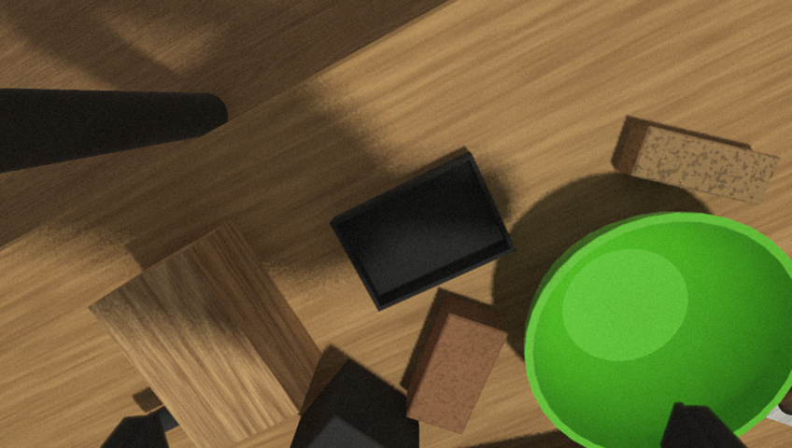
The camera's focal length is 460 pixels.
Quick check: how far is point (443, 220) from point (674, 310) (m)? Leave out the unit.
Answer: 0.108
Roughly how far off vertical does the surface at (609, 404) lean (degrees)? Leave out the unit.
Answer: 32
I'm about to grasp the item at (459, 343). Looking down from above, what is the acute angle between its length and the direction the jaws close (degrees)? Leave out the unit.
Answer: 70
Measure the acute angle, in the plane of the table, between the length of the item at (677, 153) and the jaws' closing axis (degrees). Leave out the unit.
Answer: 14
